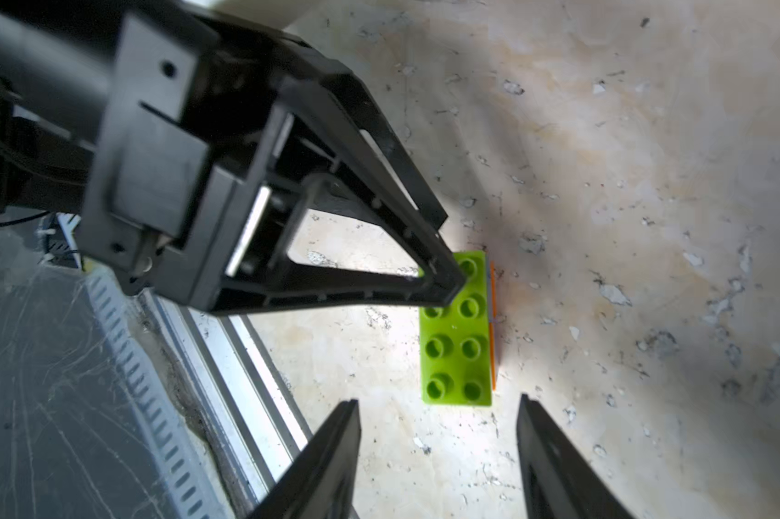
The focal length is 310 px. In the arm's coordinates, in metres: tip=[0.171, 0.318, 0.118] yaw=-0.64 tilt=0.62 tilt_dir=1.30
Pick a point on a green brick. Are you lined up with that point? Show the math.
Green brick: pixel (456, 328)
Going straight down, the gripper lands at: (449, 381)
Offset right in the picture ≈ 0.004 m
Offset up in the picture ≈ 0.020 m
Picture right, in the arm's axes = (cos(yaw), sin(yaw)) = (cos(-0.64), sin(-0.64)) = (0.802, -0.597)
Picture up, in the arm's axes = (-sin(yaw), cos(yaw)) = (0.597, 0.802)
Move = offset right * picture right + offset up * picture up = 0.004 * (0.802, -0.597) + 0.020 * (0.597, 0.802) = (0.015, 0.014) m
Target = tip + move = (0.171, 0.318) + (0.015, 0.014) = (0.186, 0.332) m
Length of the move = sqrt(0.015^2 + 0.014^2) = 0.021 m
Lined up (within 0.02 m)? 0.021 >= 0.02, so no
